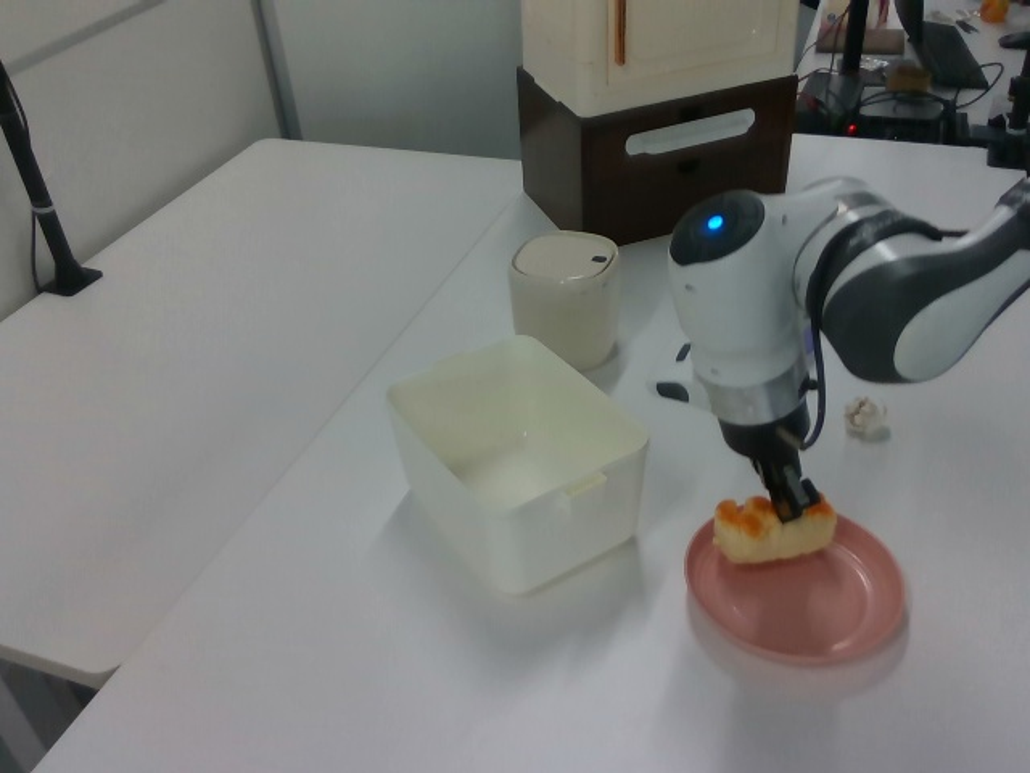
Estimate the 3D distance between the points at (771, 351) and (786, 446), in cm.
11.5
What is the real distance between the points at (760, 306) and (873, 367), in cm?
8.8
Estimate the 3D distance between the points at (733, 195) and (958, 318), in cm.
17.3
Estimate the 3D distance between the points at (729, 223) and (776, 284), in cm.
5.6
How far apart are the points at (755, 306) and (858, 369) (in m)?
0.082
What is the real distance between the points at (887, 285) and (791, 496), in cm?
25.9
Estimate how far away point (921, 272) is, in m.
0.634
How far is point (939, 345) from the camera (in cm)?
64.2
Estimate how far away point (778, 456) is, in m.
0.820
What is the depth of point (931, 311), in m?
0.632
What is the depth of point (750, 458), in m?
0.829
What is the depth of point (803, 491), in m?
0.834
